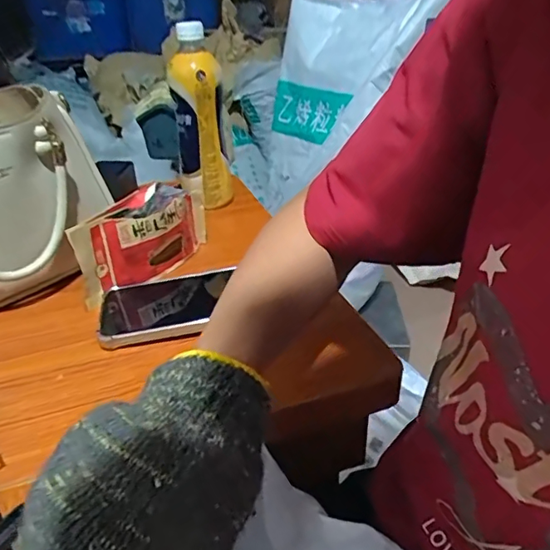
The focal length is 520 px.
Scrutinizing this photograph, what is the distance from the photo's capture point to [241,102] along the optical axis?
5.699 feet

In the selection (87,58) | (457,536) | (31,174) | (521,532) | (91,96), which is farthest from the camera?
(87,58)

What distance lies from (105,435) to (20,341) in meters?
0.28

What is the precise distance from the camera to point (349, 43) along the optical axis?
1.05 metres

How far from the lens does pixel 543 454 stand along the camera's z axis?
20.8 centimetres

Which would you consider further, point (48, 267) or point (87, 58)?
point (87, 58)

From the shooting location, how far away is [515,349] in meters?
0.20

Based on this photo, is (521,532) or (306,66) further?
(306,66)

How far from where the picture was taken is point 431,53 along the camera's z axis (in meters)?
0.25

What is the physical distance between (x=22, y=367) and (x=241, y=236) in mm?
283

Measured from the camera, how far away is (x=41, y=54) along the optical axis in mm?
1920

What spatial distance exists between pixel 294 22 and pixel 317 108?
187 mm

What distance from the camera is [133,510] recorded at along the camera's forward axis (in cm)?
17.6

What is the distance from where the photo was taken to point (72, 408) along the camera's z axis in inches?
14.54

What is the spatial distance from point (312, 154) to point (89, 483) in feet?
3.33

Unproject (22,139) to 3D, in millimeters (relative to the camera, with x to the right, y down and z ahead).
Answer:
(-208, -111, 425)

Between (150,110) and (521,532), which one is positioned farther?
(150,110)

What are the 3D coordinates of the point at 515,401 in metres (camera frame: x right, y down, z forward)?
(0.097, 0.051, 0.209)

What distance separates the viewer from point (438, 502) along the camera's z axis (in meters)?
0.30

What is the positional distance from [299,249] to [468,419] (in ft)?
0.47

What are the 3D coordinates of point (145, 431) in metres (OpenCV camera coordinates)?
(-0.049, 0.059, 0.195)

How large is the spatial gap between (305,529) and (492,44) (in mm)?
286

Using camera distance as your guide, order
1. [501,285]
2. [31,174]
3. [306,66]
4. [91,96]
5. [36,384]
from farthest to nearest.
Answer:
[91,96] → [306,66] → [31,174] → [36,384] → [501,285]
